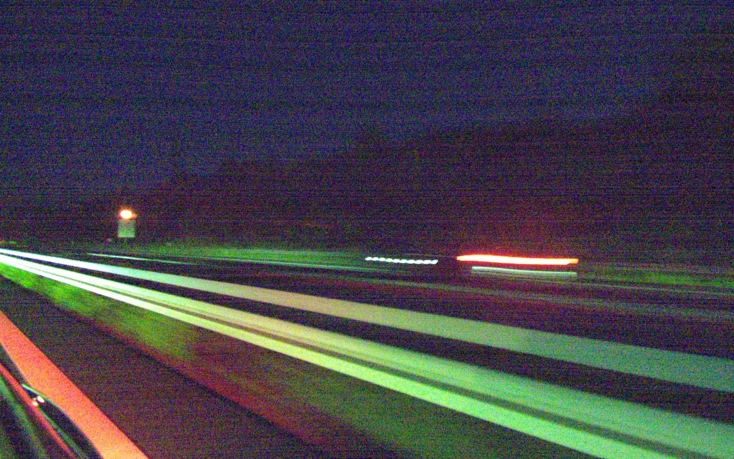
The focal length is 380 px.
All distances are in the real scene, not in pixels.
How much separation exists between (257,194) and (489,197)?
99.3 ft

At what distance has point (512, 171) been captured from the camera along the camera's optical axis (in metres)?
29.2

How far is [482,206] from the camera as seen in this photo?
93.5ft

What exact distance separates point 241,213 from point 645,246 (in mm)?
44432

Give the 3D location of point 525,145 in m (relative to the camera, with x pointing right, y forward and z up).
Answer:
(13.02, 30.21, 6.35)

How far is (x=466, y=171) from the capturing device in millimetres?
30040

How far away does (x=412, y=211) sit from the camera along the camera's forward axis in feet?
103

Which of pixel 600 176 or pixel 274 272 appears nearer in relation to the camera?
pixel 274 272

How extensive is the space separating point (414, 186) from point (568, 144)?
11.4 m

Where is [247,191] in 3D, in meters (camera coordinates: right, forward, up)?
(-14.51, 48.55, 4.57)

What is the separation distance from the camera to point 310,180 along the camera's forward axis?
4126cm

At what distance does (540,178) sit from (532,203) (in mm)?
1936

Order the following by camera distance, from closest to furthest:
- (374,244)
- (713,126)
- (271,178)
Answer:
(713,126) → (374,244) → (271,178)

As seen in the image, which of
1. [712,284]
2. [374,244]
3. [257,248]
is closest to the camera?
[712,284]

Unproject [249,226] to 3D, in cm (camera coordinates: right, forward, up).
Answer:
(-1393, 4766, 22)

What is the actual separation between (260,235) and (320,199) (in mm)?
10600

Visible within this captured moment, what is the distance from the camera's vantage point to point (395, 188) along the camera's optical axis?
108ft

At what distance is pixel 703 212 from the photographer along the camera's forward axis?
63.1 feet

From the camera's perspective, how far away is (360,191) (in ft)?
120

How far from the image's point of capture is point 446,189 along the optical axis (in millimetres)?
30574

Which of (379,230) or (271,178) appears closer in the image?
(379,230)

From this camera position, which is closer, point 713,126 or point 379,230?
point 713,126

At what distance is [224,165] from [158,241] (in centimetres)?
1633
